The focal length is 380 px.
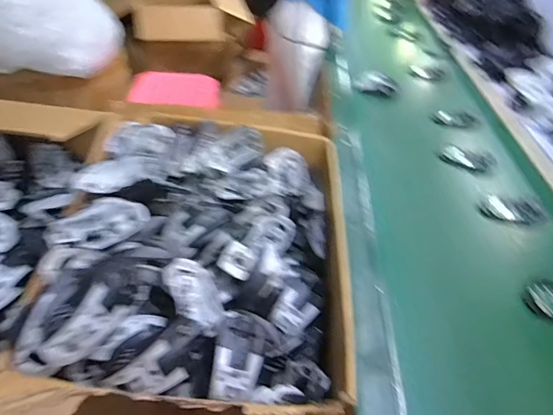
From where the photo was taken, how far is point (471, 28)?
58.45 inches

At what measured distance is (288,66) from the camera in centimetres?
130.0

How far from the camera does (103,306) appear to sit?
417 mm

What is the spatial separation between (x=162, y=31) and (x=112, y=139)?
1307 millimetres

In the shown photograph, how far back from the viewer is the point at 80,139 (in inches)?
31.45

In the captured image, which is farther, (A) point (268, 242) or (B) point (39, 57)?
(B) point (39, 57)

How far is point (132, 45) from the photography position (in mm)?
1857

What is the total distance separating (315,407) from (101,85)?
5.102 feet

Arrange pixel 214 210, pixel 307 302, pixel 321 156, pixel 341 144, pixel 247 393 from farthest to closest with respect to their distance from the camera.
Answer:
1. pixel 341 144
2. pixel 321 156
3. pixel 214 210
4. pixel 307 302
5. pixel 247 393

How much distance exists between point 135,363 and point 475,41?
1.502 meters

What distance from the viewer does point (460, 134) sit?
0.891 metres

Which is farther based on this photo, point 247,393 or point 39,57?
point 39,57

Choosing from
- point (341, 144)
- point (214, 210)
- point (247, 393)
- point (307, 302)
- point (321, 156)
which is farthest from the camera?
point (341, 144)

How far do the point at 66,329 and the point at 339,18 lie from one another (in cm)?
124.5

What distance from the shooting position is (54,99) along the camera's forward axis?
4.899 feet

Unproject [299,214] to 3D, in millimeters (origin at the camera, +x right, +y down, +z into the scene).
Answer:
(47, 13, 742)

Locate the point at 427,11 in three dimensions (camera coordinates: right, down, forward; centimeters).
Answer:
(67.2, -87.2, 167.4)

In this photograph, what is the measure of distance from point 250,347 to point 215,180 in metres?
0.365

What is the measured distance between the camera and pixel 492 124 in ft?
3.159

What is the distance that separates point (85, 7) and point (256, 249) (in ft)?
3.645

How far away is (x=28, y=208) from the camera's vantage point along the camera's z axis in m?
0.662

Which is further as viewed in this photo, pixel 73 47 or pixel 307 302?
pixel 73 47

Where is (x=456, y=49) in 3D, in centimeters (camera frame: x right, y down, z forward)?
(65.3, -57.3, 136.1)
